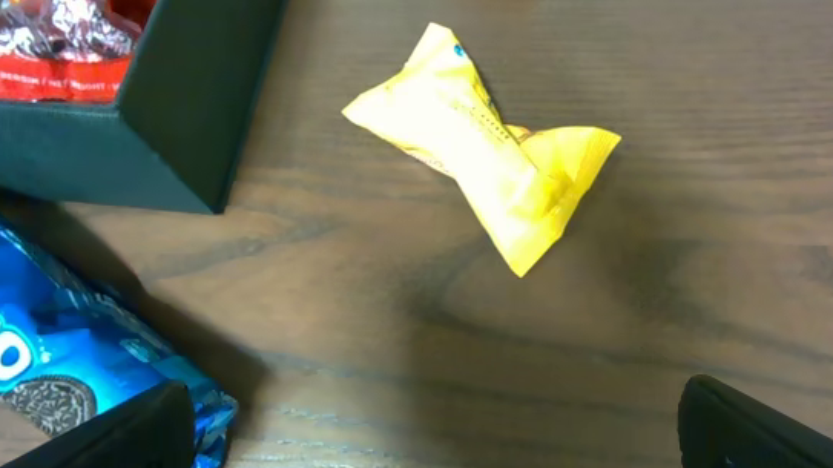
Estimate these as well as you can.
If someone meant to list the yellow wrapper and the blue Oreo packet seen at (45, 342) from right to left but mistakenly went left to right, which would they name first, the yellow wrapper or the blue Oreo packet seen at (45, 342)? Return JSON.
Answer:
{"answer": "the blue Oreo packet"}
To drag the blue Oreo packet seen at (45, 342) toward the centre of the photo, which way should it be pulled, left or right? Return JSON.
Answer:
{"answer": "right"}
